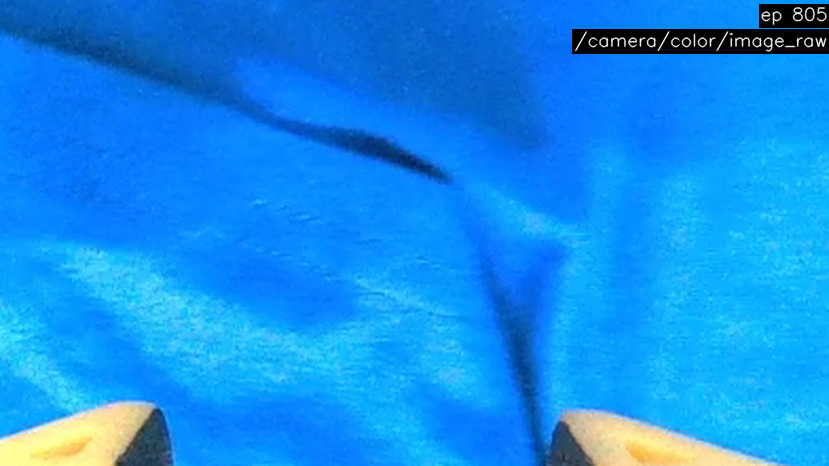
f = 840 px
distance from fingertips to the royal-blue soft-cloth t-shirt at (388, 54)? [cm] 6.0 centimeters, roughly.
